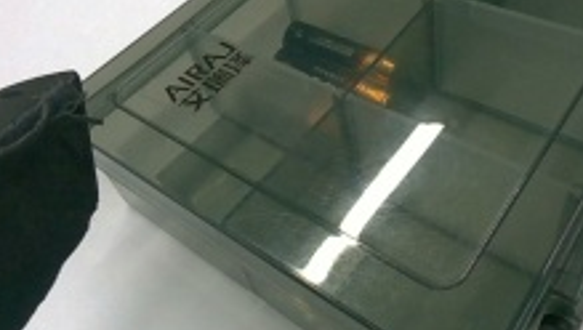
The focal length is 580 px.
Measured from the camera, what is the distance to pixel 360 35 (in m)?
0.206

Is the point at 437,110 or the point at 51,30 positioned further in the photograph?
the point at 51,30

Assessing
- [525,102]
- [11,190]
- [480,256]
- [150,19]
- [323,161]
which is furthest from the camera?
[150,19]

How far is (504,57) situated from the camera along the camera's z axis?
17.1 centimetres

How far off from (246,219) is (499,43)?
95 millimetres

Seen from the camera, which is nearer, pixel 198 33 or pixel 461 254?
pixel 461 254

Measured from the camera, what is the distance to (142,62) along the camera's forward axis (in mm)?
178

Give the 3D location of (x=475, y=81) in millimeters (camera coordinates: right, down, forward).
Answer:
(60, -27, 185)

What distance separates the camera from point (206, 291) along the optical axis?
0.173 meters

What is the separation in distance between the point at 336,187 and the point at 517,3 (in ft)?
0.391

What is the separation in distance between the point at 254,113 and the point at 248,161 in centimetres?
1.7

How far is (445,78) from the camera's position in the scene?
7.56 inches

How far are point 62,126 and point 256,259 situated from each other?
2.32 inches

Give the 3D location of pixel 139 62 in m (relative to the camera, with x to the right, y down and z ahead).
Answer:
(-0.046, -0.032, 0.178)

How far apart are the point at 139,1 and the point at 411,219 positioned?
0.205 meters

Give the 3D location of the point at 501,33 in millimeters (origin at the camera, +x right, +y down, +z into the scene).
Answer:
(62, -39, 166)

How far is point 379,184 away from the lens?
0.134 metres

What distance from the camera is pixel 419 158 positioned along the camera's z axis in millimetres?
137

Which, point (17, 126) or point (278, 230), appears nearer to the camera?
point (17, 126)

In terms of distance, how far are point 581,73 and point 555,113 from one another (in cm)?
1.9

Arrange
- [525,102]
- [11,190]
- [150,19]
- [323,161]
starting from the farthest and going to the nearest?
[150,19] → [525,102] → [323,161] → [11,190]

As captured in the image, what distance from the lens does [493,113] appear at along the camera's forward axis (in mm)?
188

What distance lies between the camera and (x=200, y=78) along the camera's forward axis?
169mm
